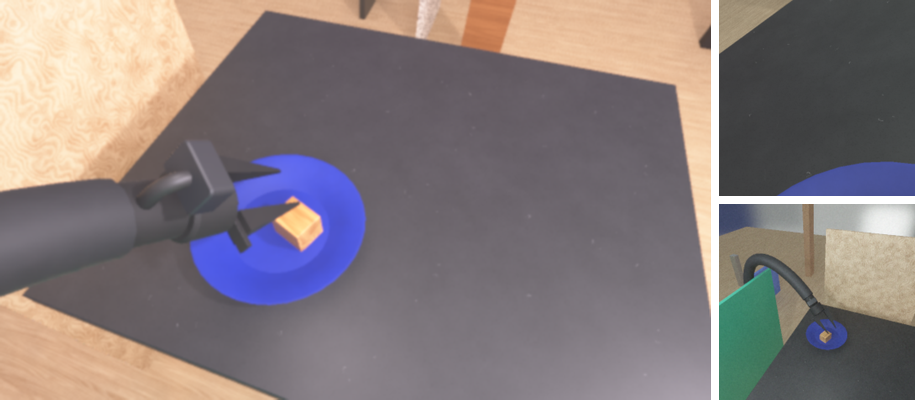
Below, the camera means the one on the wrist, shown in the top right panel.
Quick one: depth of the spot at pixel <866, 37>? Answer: 41.9 centimeters
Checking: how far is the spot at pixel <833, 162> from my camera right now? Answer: 27.8 centimeters
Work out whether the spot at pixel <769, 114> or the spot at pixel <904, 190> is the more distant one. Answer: the spot at pixel <769, 114>
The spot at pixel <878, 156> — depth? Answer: 26.5 centimeters
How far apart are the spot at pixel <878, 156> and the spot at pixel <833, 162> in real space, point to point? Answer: 4.0 centimeters
